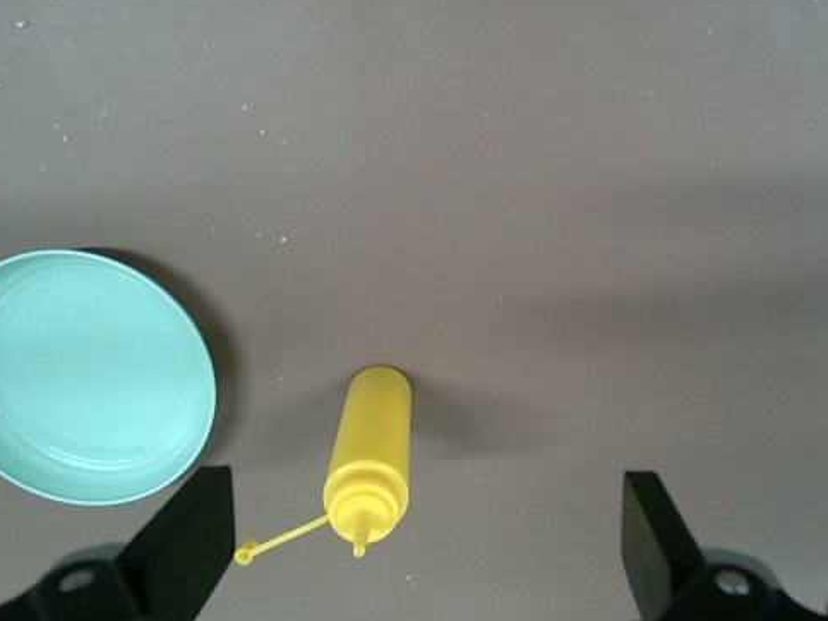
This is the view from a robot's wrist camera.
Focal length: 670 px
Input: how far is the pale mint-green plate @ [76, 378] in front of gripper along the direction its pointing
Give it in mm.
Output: 328 millimeters.
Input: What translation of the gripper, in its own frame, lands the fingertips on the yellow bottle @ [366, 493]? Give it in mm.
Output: Left: 48 millimeters, down: 96 millimeters, forward: 181 millimeters.
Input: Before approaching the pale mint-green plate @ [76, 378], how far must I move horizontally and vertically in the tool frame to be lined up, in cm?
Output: Left: 29.0 centimeters, down: 8.1 centimeters.
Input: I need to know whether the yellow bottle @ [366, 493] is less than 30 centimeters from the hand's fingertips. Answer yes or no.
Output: Yes.
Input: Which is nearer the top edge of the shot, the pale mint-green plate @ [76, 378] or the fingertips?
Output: The pale mint-green plate @ [76, 378].
